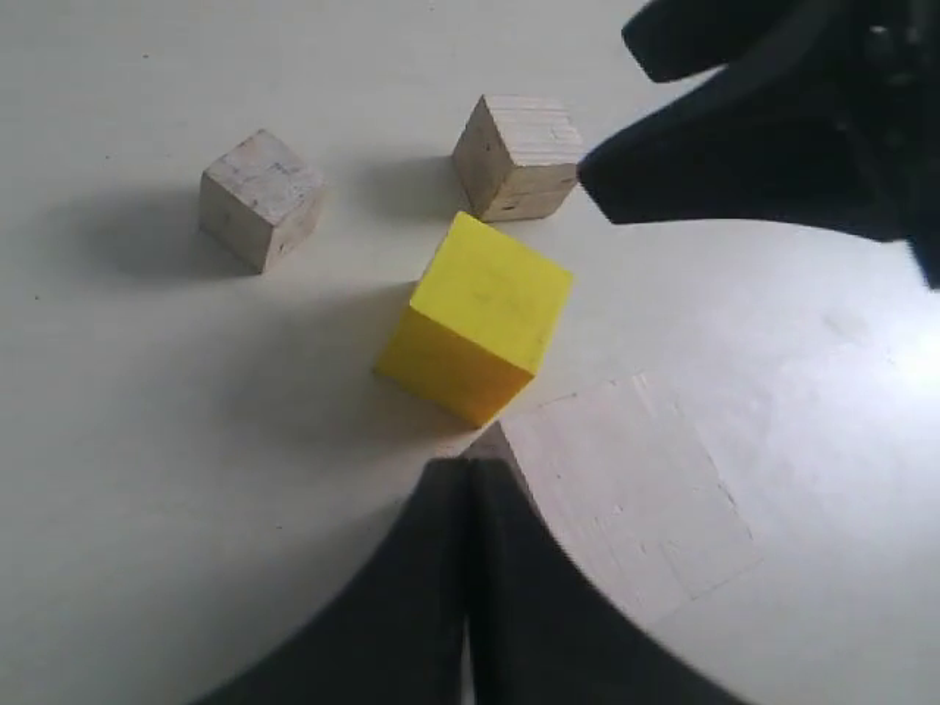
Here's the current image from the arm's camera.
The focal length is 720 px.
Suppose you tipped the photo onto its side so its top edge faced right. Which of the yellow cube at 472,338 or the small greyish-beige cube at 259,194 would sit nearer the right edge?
the small greyish-beige cube
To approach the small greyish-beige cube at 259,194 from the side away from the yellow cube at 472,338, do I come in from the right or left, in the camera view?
left
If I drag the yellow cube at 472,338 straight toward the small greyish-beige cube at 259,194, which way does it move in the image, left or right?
left
